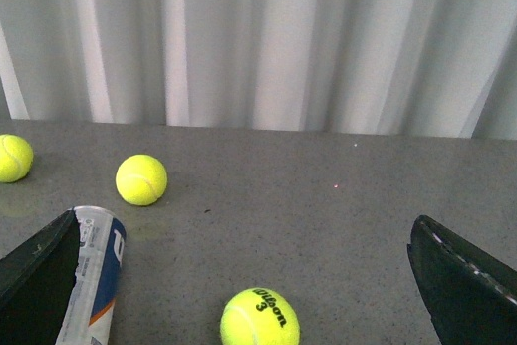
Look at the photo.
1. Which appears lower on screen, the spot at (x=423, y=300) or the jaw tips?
the spot at (x=423, y=300)
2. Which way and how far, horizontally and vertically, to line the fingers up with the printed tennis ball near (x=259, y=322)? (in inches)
1.3 in to the right / 8.4 in down
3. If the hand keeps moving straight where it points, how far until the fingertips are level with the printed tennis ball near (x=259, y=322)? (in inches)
approximately 4.7 in
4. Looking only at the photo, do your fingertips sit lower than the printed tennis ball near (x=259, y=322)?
no
